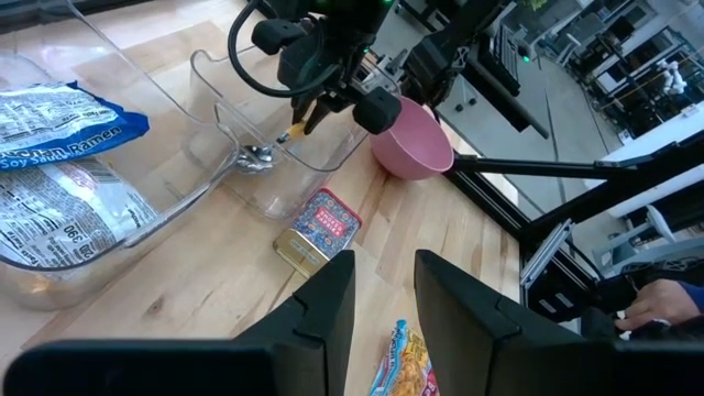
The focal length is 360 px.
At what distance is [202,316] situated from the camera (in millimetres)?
307

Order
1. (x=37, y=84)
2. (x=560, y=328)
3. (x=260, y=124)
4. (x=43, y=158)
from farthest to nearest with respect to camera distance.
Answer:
(x=260, y=124)
(x=37, y=84)
(x=43, y=158)
(x=560, y=328)

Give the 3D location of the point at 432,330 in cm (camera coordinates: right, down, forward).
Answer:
(1.9, 3.2, 8.8)

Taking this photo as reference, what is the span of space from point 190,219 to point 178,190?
0.03 metres

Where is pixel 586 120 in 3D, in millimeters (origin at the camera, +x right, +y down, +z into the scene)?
(3204, -1119, 4883)

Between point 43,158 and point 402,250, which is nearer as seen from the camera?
point 43,158

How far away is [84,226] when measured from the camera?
0.776 feet

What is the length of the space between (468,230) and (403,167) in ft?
0.64

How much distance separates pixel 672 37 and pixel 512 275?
5309mm

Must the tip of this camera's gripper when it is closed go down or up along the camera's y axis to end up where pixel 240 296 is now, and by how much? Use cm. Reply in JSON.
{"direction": "down", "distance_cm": 7.1}

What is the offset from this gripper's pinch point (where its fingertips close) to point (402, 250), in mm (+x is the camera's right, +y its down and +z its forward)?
(56, 49, 391)

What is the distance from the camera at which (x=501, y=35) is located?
1.19m

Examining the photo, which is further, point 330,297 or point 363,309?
point 363,309

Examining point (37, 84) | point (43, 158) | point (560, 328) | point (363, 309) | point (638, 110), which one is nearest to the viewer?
point (560, 328)

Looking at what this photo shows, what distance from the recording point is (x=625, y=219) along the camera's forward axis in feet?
12.04

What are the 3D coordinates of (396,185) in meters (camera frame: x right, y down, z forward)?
(0.067, -0.026, 0.574)

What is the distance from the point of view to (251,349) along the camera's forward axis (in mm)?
35

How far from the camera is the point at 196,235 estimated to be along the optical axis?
0.34 meters

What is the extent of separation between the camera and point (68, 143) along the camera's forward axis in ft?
0.85

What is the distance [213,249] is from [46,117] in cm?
16.4

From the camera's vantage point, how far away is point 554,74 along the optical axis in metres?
4.75

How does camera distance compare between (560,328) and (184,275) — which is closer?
(560,328)

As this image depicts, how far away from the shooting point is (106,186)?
262mm

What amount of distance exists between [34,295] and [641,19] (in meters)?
5.94

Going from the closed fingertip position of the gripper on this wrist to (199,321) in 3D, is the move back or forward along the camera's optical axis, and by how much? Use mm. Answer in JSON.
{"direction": "forward", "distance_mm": 193}

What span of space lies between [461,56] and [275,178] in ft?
1.17

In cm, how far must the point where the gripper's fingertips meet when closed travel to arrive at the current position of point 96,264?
22.1
